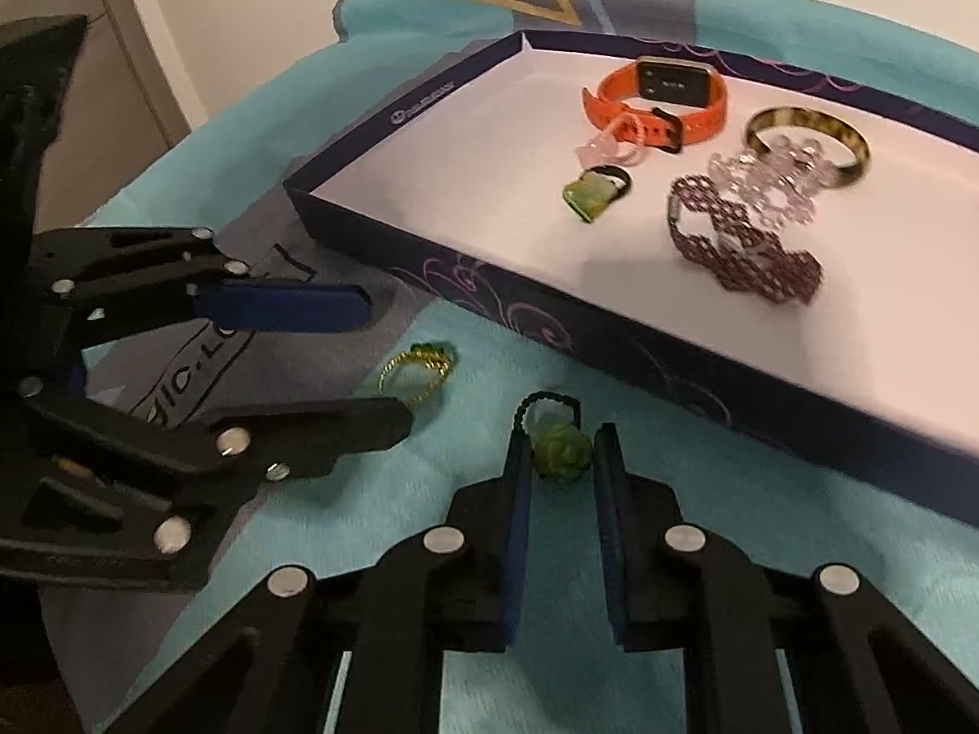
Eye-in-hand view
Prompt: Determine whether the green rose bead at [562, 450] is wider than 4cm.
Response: no

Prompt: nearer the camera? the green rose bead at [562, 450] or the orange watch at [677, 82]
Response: green rose bead

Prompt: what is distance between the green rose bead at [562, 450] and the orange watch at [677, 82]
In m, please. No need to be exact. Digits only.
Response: 0.20

